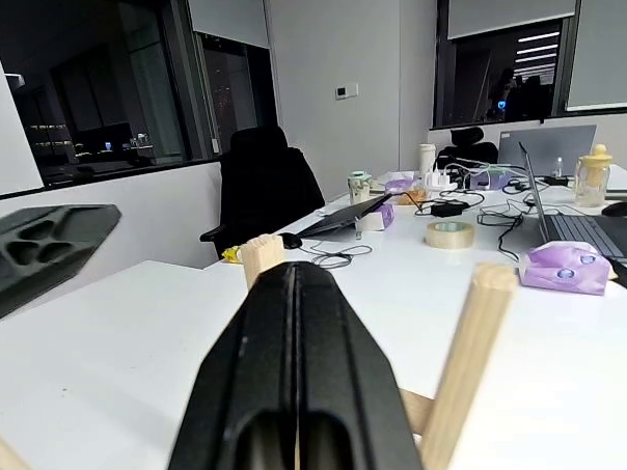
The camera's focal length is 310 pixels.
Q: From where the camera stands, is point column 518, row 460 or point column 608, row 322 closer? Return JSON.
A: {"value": "point column 518, row 460"}
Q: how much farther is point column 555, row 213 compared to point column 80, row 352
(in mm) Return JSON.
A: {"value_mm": 452}
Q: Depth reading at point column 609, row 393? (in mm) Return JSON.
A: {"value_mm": 356}
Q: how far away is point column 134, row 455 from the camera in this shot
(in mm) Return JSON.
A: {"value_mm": 328}
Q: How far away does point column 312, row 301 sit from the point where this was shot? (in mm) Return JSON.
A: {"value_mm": 70}
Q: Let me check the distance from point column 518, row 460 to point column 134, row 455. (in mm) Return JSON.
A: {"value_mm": 395}
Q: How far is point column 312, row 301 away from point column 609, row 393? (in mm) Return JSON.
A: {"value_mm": 473}
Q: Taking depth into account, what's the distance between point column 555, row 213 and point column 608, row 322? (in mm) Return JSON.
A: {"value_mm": 597}
